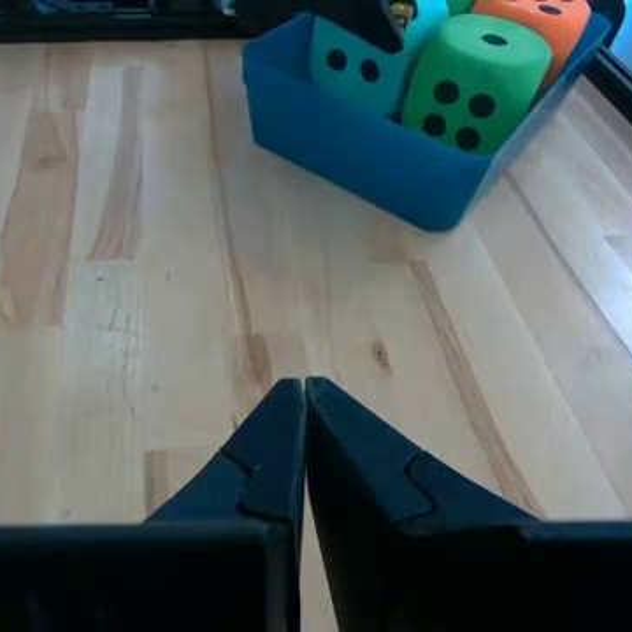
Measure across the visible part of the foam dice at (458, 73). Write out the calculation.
Real size ~ 7.9 cm
Endpoints: (419, 56), (529, 105)
Size in the image = sqrt((529 - 419)**2 + (105 - 56)**2) = 120 px
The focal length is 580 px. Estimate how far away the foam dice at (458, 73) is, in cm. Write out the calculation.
Depth = focal length * real size / size in the image = 580 * 7.9 / 120 = 38.2 cm
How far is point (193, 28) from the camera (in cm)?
52.7
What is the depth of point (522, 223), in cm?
38.9
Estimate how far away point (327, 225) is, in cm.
37.8
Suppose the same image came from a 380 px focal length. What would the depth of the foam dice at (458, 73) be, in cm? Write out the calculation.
Depth = focal length * real size / size in the image = 380 * 7.9 / 120 = 25.0 cm
